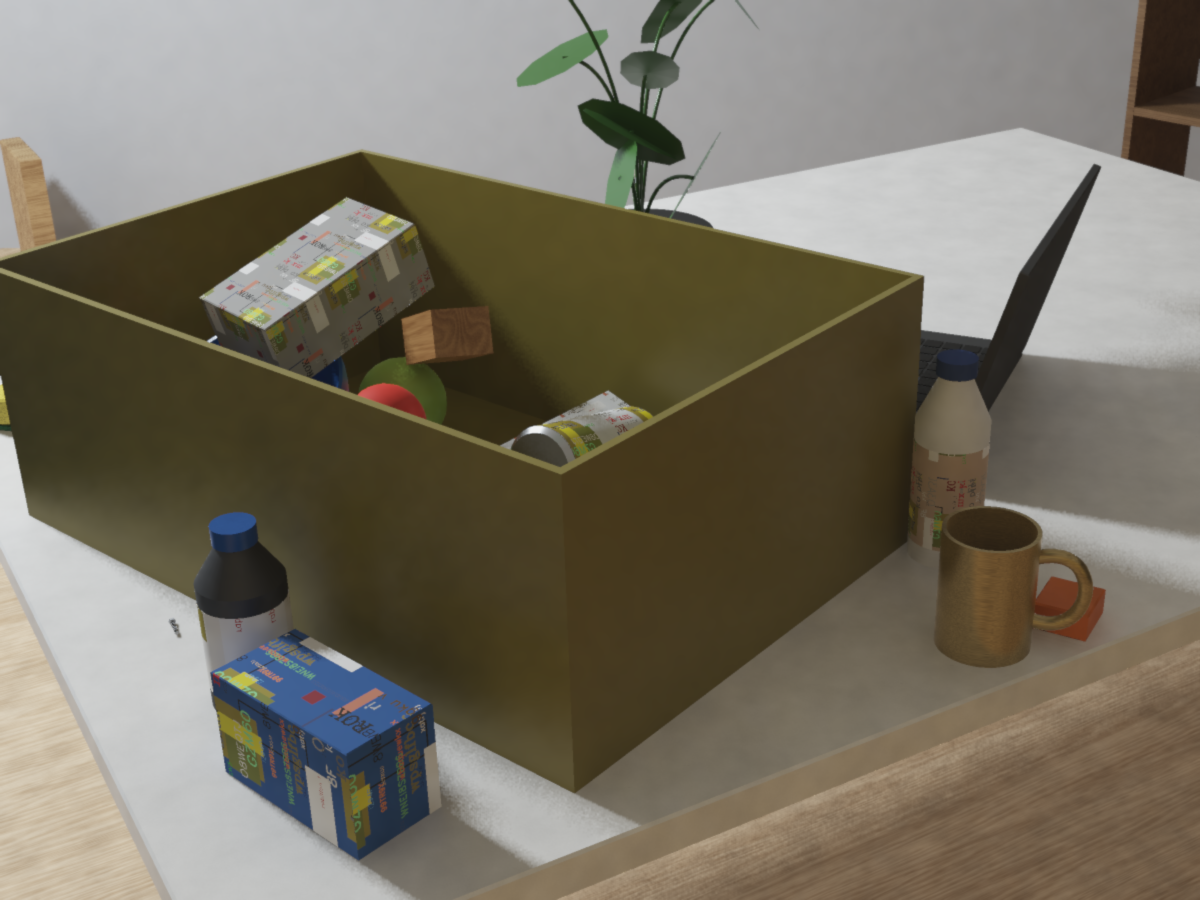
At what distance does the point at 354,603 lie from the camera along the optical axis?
108.1cm

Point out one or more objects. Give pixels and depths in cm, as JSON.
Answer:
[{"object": "bottle", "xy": [947, 453], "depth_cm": 118.9}, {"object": "block", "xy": [1062, 600], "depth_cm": 114.4}]

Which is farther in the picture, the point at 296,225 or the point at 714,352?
the point at 296,225

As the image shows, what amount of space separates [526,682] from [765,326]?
414mm

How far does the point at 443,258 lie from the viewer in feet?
4.911

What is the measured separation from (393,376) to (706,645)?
0.453 m

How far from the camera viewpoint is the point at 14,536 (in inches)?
51.86

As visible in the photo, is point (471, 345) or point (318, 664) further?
point (471, 345)

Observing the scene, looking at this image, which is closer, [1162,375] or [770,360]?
[770,360]

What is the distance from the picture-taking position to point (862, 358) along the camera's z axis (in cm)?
113.5

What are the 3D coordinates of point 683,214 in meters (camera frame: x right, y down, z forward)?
(0.083, -0.234, 1.613)

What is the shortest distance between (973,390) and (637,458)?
34.3 cm

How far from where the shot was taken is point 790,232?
196.2 centimetres

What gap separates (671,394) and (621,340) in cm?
6.5

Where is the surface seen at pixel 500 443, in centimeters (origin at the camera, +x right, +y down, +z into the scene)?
(-8.9, -0.6, 144.4)

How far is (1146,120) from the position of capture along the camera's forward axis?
97.72 inches

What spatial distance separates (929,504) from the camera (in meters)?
1.213

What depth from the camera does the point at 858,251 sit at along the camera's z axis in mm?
1892
